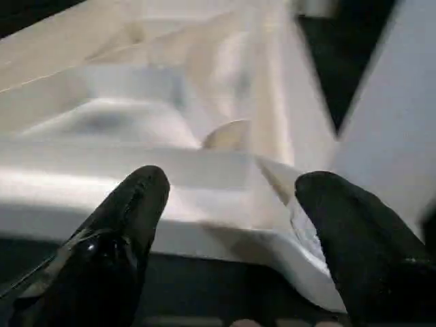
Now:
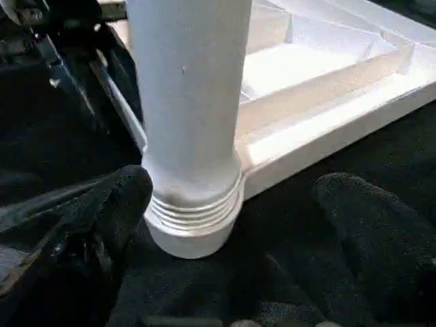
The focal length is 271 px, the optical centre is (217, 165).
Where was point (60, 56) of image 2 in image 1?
out of view
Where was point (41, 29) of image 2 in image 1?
out of view
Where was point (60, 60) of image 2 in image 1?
out of view
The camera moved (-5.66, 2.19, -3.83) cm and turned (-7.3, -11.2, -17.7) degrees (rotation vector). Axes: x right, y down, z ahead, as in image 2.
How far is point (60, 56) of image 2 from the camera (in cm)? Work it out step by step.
Match in image 1: out of view, so can't triangulate
Depth by eye ≈ 18.0 cm
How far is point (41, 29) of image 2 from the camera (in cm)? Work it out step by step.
Match in image 1: out of view, so can't triangulate
Depth by eye ≈ 18.2 cm
